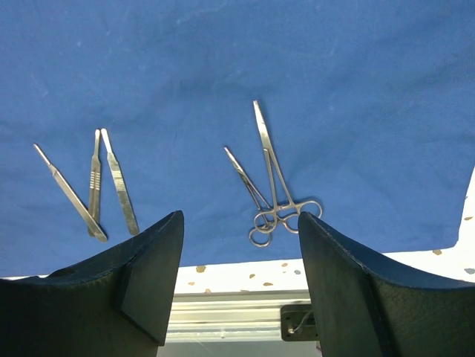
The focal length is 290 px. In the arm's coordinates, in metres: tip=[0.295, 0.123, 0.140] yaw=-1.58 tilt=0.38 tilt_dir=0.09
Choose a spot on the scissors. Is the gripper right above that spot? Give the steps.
Scissors: at (269, 155)
Where the gripper would land: (247, 137)
Error right in the image ≈ 0.020 m
Error up in the image ≈ -0.018 m
Image right, in the arm's axes = (cos(yaw), sin(yaw)) = (cos(-1.58), sin(-1.58)) = (-0.009, -1.000)
Image up, in the arm's axes = (-sin(yaw), cos(yaw)) = (1.000, -0.009)
Move = error right × image right + error up × image up = 0.020 × (-0.009, -1.000) + (-0.018) × (1.000, -0.009) = (-0.018, -0.020) m
New position = tip + move = (0.295, 0.123) + (-0.018, -0.020) = (0.277, 0.103) m
Distance to move = √((-0.018)² + (-0.020)²) = 0.027 m
Lined up (within 0.02 m)? 0.027 ≥ 0.02, so no
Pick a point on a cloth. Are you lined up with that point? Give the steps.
Cloth: at (361, 85)
Where the gripper would land: (247, 137)
Error right in the image ≈ 0.091 m
Error up in the image ≈ 0.046 m
Image right, in the arm's axes = (cos(yaw), sin(yaw)) = (cos(-1.58), sin(-1.58)) = (-0.009, -1.000)
Image up, in the arm's axes = (-sin(yaw), cos(yaw)) = (1.000, -0.009)
Move = error right × image right + error up × image up = 0.091 × (-0.009, -1.000) + 0.046 × (1.000, -0.009) = (0.045, -0.091) m
New position = tip + move = (0.295, 0.123) + (0.045, -0.091) = (0.340, 0.032) m
Distance to move = √(0.045² + (-0.091)²) = 0.102 m
Lined up (within 0.02 m)? 0.102 ≥ 0.02, so no
